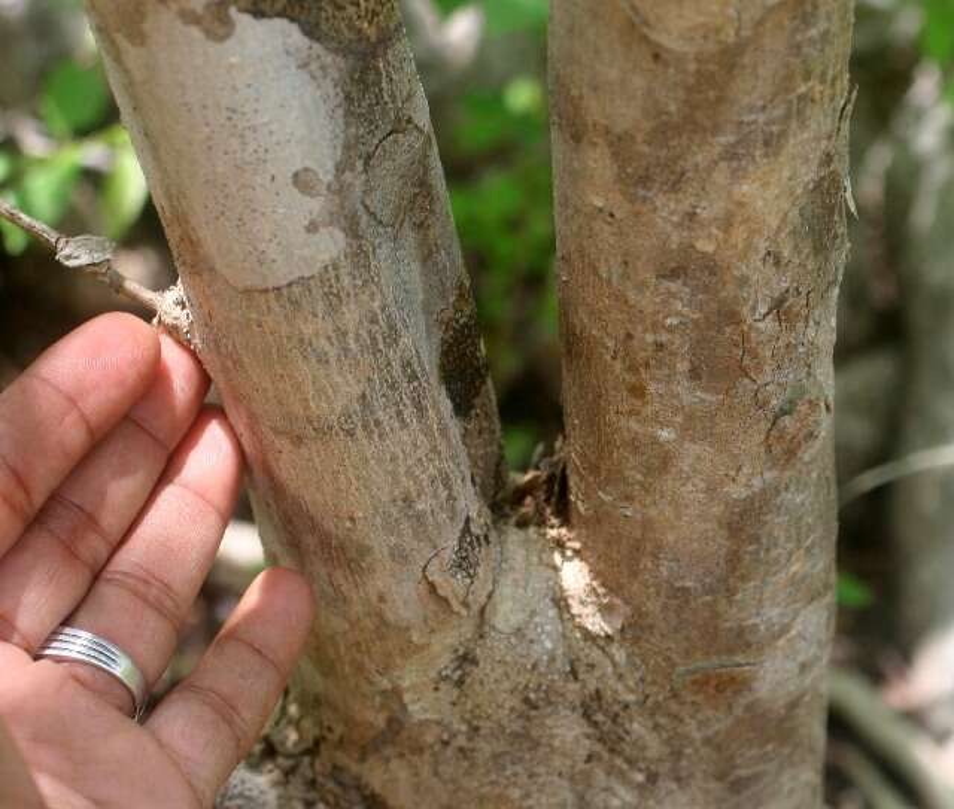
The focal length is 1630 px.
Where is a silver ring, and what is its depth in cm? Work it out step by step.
Location: (99, 659)
Endpoints: (52, 633), (145, 689)
Size in the image = √((145 − 52)² + (689 − 633)²) = 109 px
Actual size ≈ 2.0 cm
Distance = focal length × actual size ÷ size in the image = 1630 × 2.0 ÷ 109 = 29.9 cm
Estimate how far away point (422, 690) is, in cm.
31.2
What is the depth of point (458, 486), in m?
0.297
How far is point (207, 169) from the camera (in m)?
0.252
